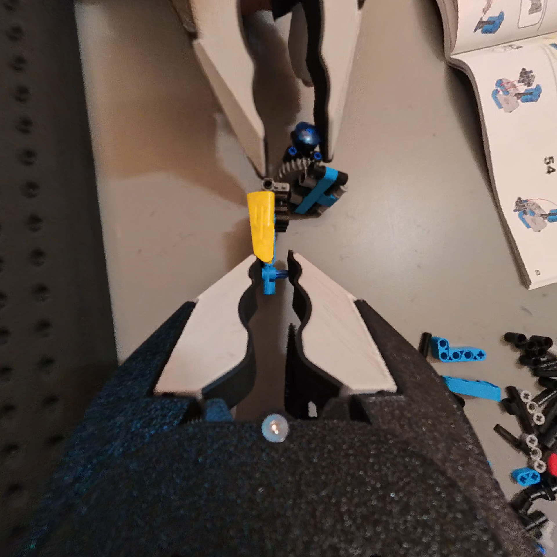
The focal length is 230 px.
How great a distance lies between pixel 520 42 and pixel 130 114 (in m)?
0.297

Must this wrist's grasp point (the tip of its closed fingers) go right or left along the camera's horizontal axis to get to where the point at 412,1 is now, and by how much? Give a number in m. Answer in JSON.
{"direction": "right", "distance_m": 0.107}

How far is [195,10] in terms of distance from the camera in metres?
0.096

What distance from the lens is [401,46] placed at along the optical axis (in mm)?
182

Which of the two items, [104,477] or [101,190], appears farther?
[101,190]

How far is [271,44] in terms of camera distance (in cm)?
17.9

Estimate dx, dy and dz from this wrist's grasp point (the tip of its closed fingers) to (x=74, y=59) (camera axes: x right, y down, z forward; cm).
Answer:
(-14.6, -14.3, 1.6)

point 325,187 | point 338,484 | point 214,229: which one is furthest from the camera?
point 214,229

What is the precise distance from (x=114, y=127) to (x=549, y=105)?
1.034 feet

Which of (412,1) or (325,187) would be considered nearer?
(325,187)

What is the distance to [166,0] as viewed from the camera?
17.9cm

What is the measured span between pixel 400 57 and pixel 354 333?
22.6cm

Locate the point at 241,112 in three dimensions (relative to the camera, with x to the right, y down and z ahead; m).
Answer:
(-0.019, -0.083, 0.118)

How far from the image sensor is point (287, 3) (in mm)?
130

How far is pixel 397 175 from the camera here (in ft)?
0.569

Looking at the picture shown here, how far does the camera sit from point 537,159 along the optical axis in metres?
0.171

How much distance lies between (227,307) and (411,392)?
6.5 centimetres

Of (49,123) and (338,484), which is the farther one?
(49,123)

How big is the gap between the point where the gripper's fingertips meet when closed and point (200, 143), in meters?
0.103

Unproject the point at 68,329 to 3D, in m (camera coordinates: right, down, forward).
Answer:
(-0.126, 0.031, 0.140)

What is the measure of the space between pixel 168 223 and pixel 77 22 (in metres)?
0.171

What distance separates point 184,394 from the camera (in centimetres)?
6.3

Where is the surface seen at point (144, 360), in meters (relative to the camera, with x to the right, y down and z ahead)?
(-0.041, 0.025, 0.071)

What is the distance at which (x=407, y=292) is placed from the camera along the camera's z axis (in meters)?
0.166

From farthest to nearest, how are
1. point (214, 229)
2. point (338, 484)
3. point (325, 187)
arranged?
1. point (214, 229)
2. point (325, 187)
3. point (338, 484)

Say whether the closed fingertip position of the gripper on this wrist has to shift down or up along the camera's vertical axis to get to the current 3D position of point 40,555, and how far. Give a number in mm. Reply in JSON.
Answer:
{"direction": "down", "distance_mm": 60}

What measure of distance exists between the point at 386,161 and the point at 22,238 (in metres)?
0.246
